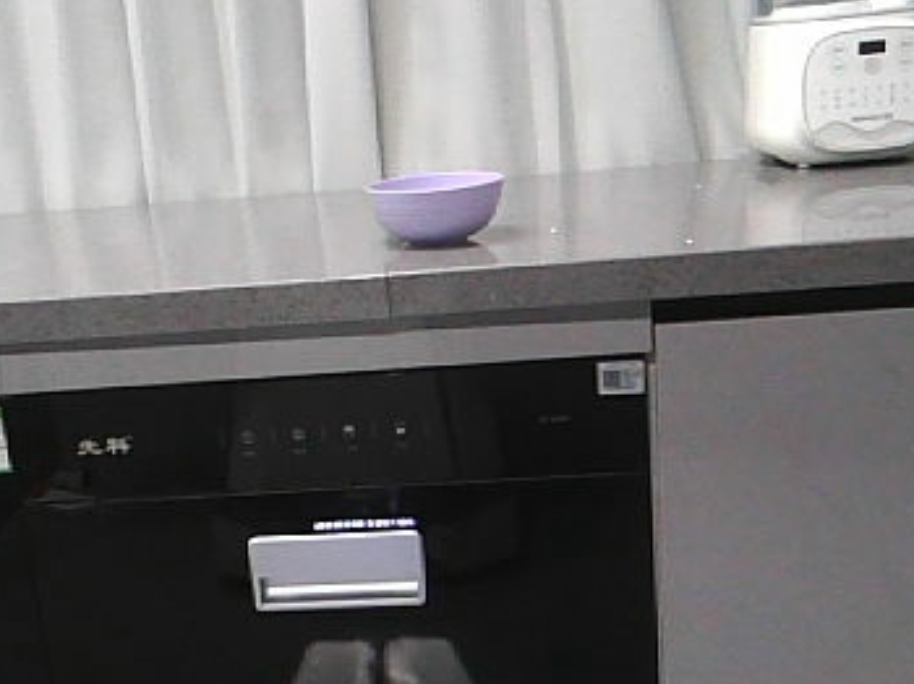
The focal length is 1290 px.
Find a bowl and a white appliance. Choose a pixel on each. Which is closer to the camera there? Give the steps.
Bowl: pixel (432, 207), depth ≈ 118.6 cm
White appliance: pixel (844, 22), depth ≈ 143.4 cm
Compare the depths: 118.6 < 143.4
Answer: bowl
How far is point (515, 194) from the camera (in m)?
1.546
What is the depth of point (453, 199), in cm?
118.4
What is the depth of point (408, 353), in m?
1.149
